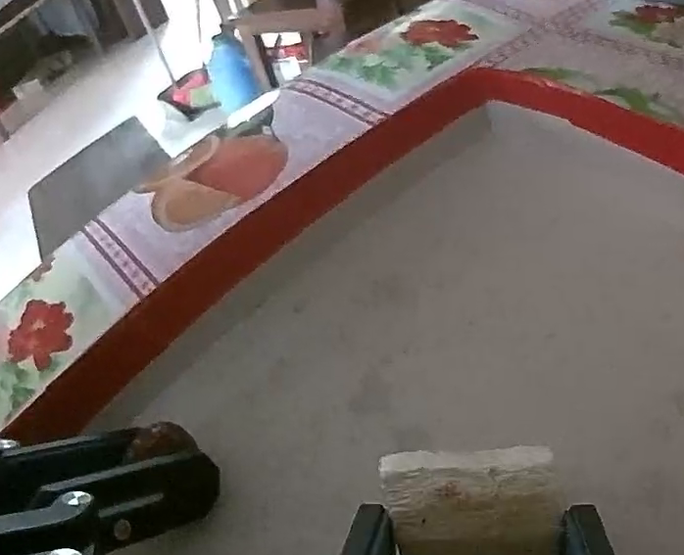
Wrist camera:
[request] How far does the camera sit from the spot at 264,7?
Options: 141.2 cm | 217.2 cm
[reply] 141.2 cm
[request] How far does the camera sit from the spot at 139,193?
Options: 17.8 cm | 27.4 cm | 11.6 cm
[reply] 27.4 cm
[request] How far does the camera sit from the spot at 599,295?
Options: 7.4 cm | 11.1 cm | 16.7 cm
[reply] 16.7 cm
[request] How far does the camera sit from the spot at 535,346?
Options: 16.1 cm | 24.6 cm
[reply] 16.1 cm
[request] How far does the camera sit from the spot at 628,13?
Options: 29.5 cm | 16.9 cm
[reply] 29.5 cm
[request] How far does the camera sit from the spot at 588,74?
Options: 12.4 cm | 25.7 cm | 8.7 cm | 17.9 cm
[reply] 25.7 cm
